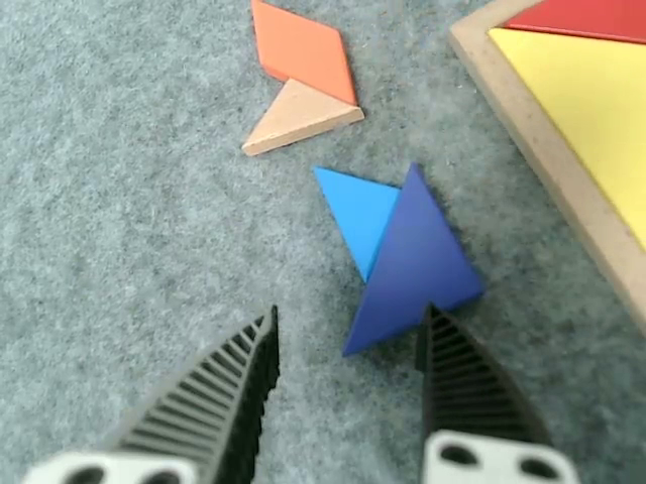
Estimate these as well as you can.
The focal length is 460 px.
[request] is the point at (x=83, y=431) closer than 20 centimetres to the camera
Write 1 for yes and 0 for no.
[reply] 1
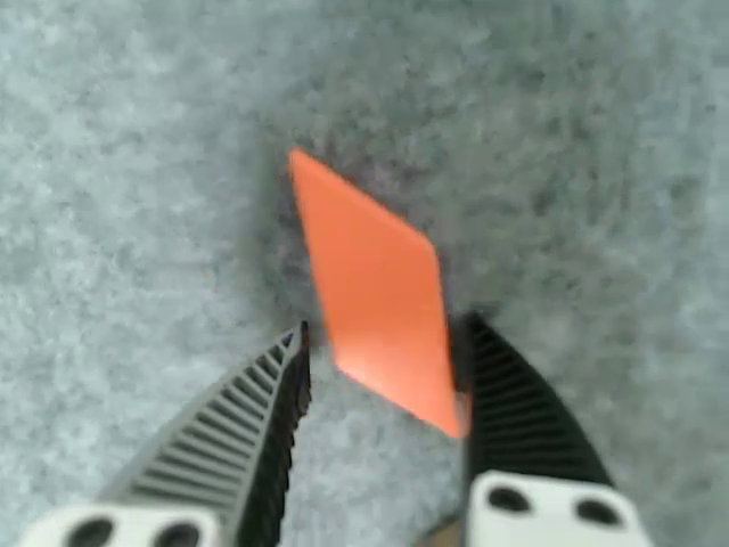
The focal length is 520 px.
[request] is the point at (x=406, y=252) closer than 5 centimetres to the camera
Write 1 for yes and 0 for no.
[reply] 0
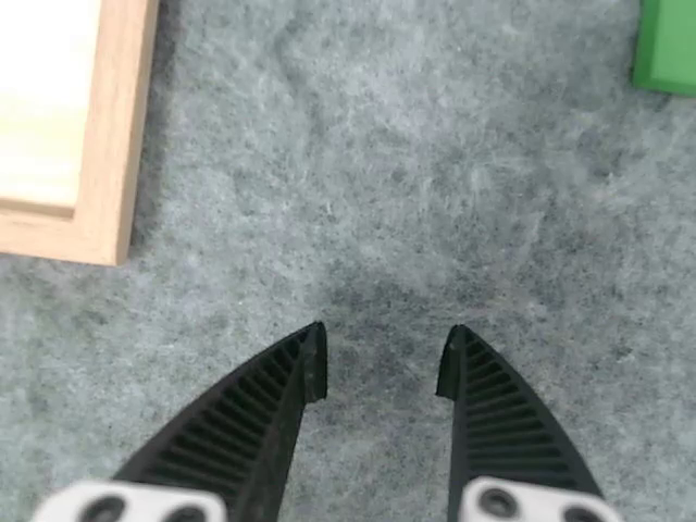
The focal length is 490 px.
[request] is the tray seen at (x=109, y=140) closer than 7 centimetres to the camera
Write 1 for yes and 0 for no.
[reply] 0
